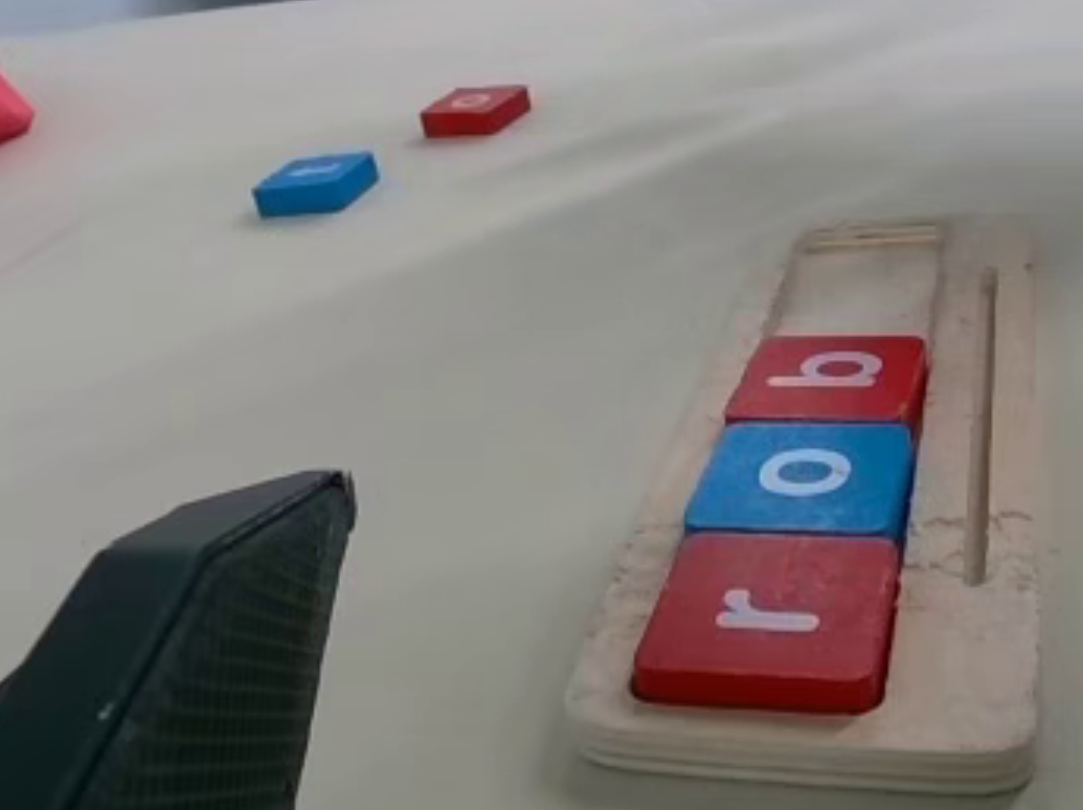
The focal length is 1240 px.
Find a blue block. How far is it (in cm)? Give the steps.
Position in the image: (780, 478)
Opposite edges: (706, 475), (909, 482)
Span in pixels = √((909 − 706)² + (482 − 475)²) = 203 px
Real span ≈ 2.9 cm
Depth = focal length × real span / span in pixels = 1240 × 2.9 / 203 = 17.7 cm
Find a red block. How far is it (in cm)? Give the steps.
Position in the image: (770, 620)
Opposite edges: (651, 616), (889, 629)
Span in pixels = √((889 − 651)² + (629 − 616)²) = 238 px
Real span ≈ 2.9 cm
Depth = focal length × real span / span in pixels = 1240 × 2.9 / 238 = 15.1 cm
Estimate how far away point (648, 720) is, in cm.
14.7
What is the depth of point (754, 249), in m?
0.28
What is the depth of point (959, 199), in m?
0.29
